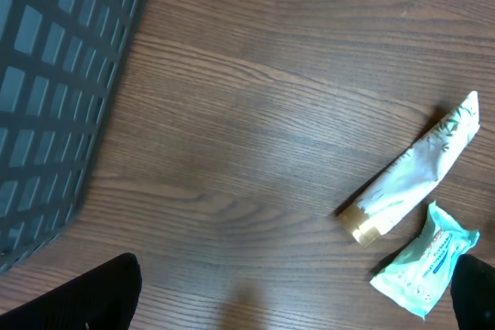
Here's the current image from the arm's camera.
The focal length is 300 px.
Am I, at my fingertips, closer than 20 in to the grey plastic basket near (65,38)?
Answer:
Yep
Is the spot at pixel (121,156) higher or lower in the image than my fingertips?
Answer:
Higher
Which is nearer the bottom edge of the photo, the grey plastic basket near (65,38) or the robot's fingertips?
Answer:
The robot's fingertips
